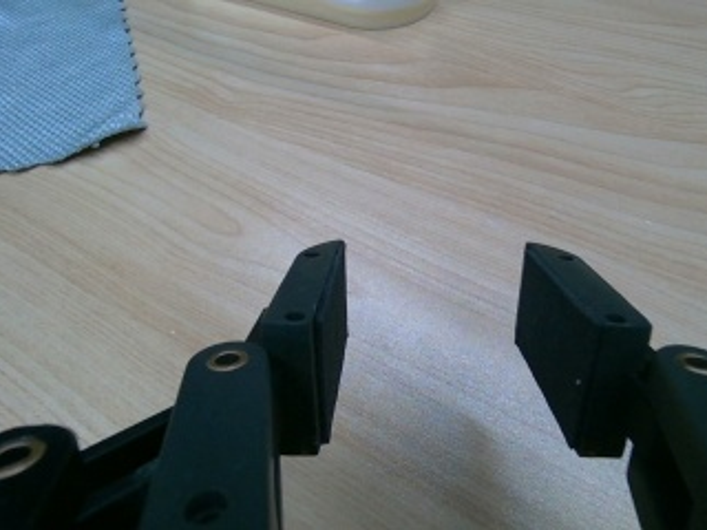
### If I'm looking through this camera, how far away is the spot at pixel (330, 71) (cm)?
Somewhere near 22.9 centimetres.

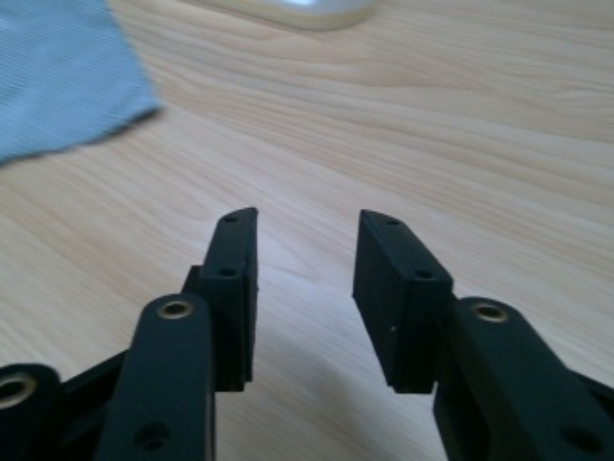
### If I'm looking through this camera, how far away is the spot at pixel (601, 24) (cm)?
Somewhere near 24.9 centimetres.

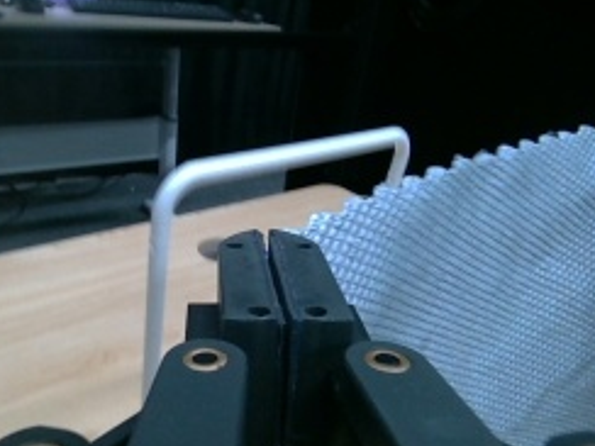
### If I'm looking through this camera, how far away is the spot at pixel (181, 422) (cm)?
Somewhere near 5.8 centimetres.

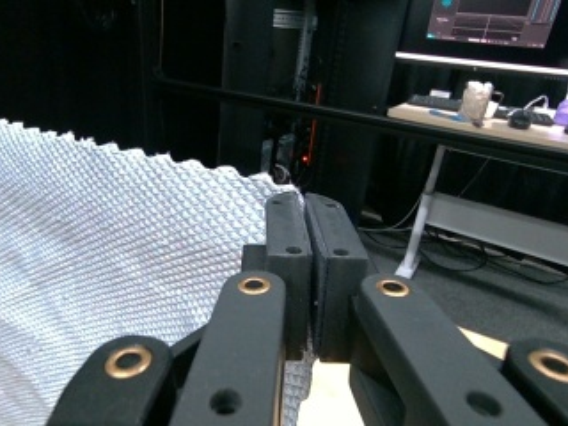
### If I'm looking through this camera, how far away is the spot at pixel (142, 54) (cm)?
Somewhere near 131.3 centimetres.

